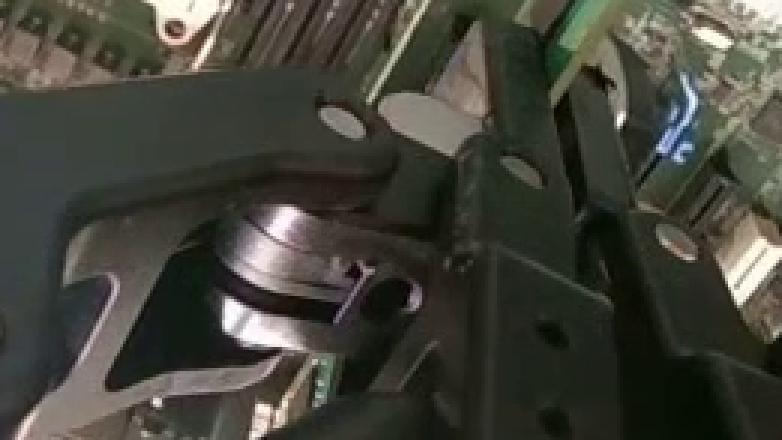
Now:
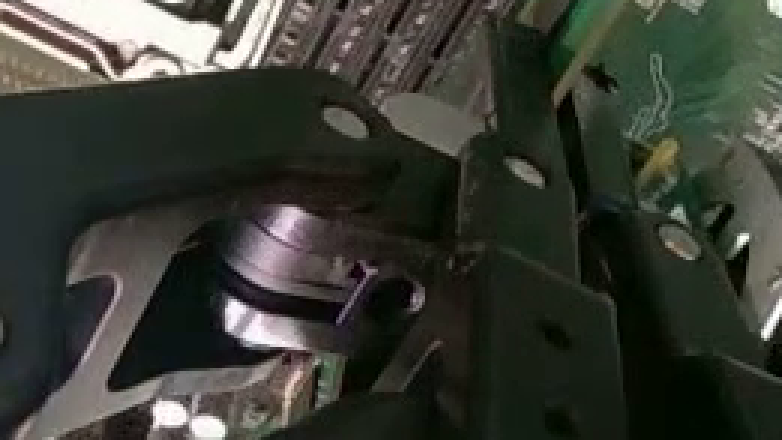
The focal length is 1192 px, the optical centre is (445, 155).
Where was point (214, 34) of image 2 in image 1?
out of view
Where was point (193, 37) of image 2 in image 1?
out of view
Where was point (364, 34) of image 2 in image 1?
out of view
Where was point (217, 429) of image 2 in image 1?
hidden
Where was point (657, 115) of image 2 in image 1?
hidden
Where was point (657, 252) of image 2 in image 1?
on the gripper
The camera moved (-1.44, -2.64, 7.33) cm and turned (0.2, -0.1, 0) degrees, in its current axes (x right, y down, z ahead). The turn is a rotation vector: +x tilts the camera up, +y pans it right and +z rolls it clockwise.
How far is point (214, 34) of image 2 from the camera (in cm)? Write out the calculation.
Match in image 1: out of view, so can't triangulate
Depth ≈ 22.5 cm
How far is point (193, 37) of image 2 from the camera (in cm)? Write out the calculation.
Match in image 1: out of view, so can't triangulate
Depth ≈ 22.5 cm
